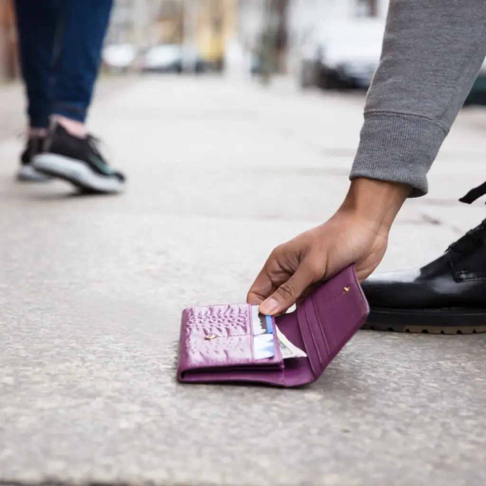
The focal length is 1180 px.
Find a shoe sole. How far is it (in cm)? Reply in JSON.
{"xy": [76, 174], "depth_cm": 270.1}
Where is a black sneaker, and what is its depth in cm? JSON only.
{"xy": [78, 163], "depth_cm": 270.3}
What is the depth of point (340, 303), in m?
1.393
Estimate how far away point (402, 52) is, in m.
1.477
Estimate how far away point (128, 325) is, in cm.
164.0
